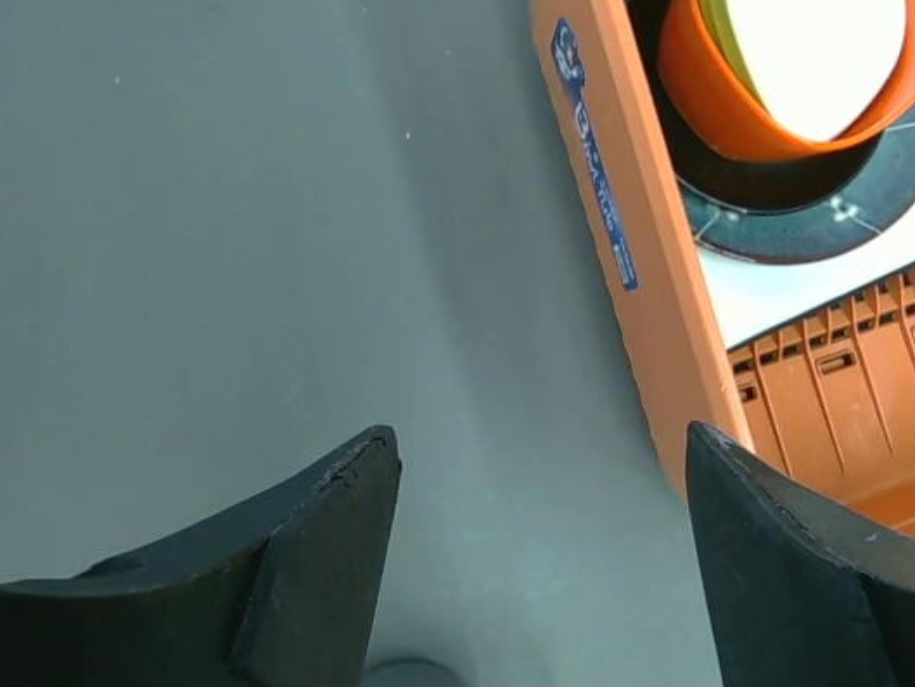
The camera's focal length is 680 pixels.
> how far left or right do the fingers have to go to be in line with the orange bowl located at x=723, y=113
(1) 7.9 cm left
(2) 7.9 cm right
2
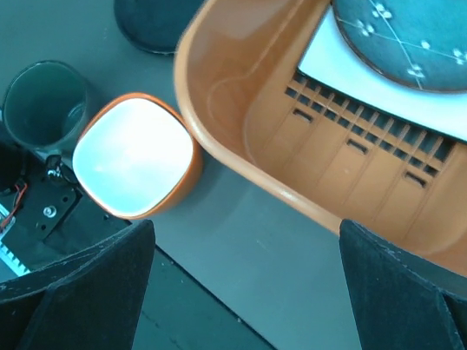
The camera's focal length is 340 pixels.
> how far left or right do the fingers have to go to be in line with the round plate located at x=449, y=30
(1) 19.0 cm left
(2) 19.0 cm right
2
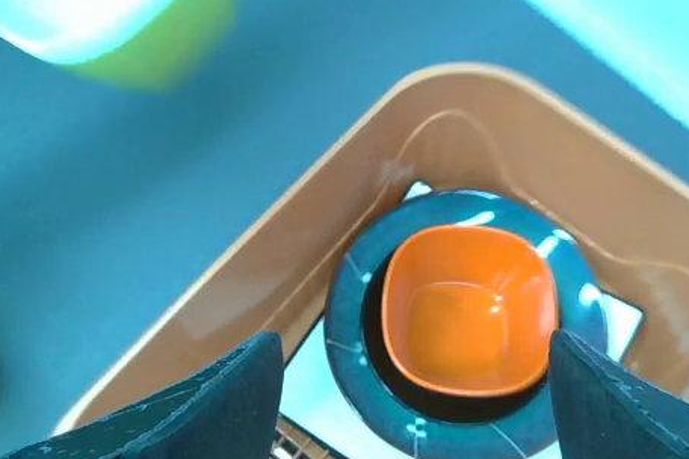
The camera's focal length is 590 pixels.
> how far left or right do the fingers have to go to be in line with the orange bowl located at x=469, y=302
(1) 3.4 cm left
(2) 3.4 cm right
2
